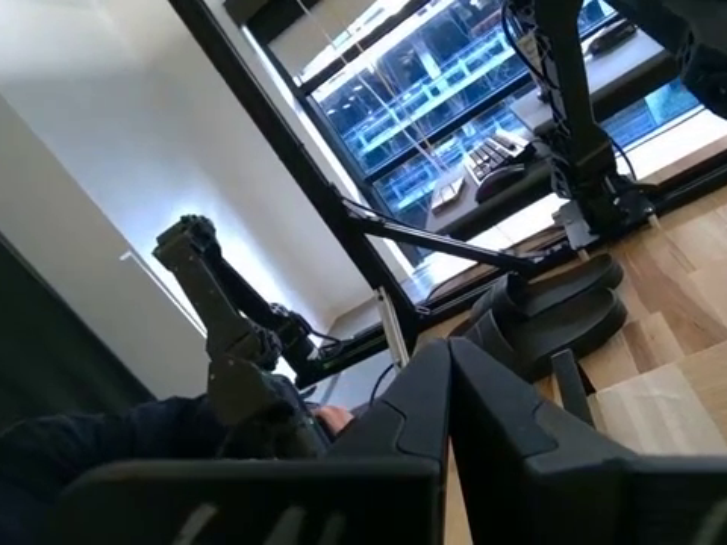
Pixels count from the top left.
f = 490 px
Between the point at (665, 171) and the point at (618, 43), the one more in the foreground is the point at (665, 171).
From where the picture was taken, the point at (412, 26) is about 132.3 inches away.
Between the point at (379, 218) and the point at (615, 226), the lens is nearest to the point at (615, 226).
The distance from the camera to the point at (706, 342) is 17.0 inches.
